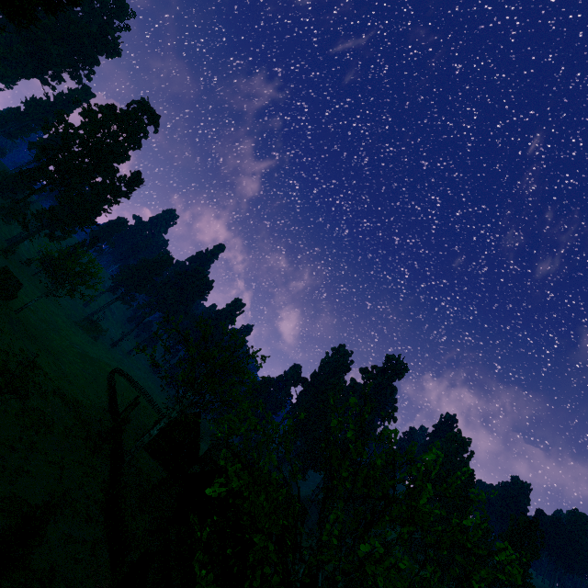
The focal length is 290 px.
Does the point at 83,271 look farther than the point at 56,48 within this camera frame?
No

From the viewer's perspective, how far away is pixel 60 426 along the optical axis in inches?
957

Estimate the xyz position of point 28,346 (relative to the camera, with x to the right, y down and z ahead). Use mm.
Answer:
(-28033, 5587, 31094)

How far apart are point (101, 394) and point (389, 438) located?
43595 millimetres

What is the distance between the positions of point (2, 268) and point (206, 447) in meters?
63.4

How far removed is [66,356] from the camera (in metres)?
42.2

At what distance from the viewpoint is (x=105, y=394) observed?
140 ft

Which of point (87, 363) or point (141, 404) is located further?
point (141, 404)

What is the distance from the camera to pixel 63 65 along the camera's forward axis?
77250mm

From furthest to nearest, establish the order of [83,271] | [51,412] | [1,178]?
1. [1,178]
2. [83,271]
3. [51,412]

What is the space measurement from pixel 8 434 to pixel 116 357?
65480 mm

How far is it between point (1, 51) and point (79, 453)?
10230cm

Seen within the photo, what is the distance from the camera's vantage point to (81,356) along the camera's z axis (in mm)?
48781

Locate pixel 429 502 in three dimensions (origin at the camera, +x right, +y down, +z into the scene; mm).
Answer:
(34369, 52776, 74562)

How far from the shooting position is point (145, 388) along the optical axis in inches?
3054

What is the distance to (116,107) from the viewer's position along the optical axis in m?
63.1

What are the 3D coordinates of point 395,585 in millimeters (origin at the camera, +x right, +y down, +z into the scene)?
(1932, 5550, 5594)

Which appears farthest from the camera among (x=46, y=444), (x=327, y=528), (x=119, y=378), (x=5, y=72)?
(x=5, y=72)

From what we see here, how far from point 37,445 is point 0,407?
3.61 m

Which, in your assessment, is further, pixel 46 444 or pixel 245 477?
pixel 46 444

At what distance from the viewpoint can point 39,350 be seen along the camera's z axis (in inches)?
1298

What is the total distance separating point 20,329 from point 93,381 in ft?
43.3

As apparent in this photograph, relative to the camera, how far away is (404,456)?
34.9ft
